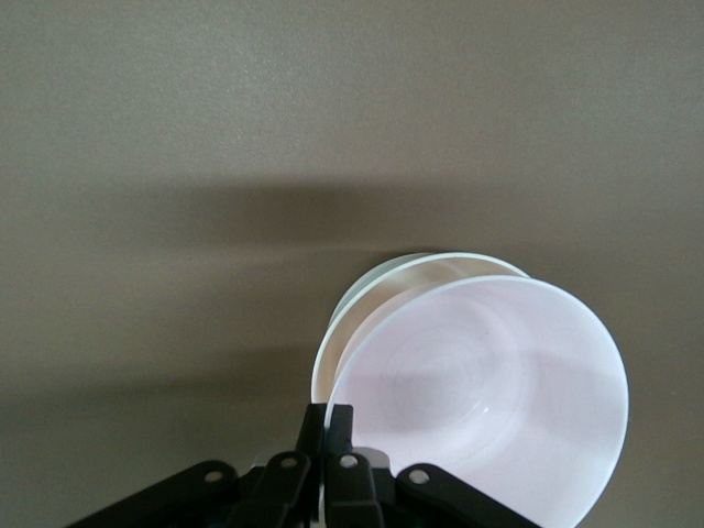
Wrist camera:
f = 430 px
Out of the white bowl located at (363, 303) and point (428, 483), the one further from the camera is the white bowl located at (363, 303).
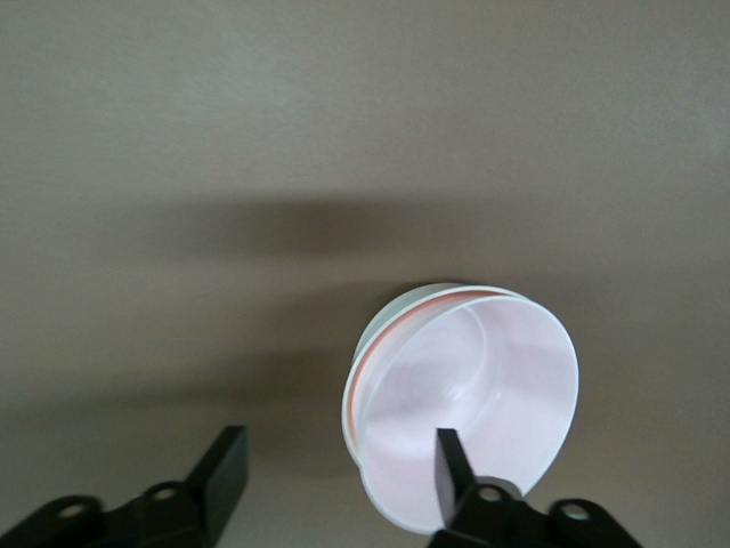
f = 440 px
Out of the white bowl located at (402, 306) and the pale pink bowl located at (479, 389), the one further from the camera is the pale pink bowl.
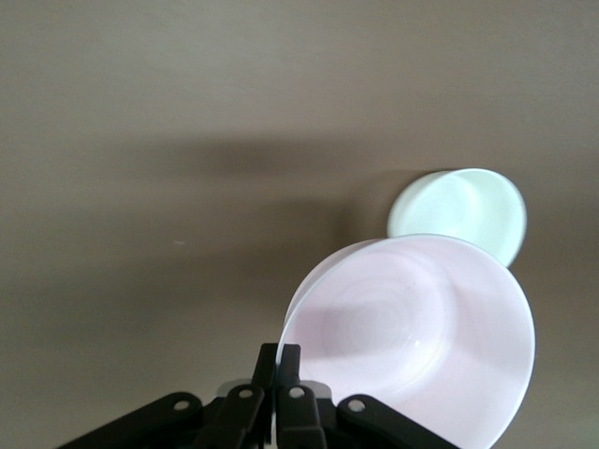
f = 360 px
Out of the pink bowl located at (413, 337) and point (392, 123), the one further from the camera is point (392, 123).
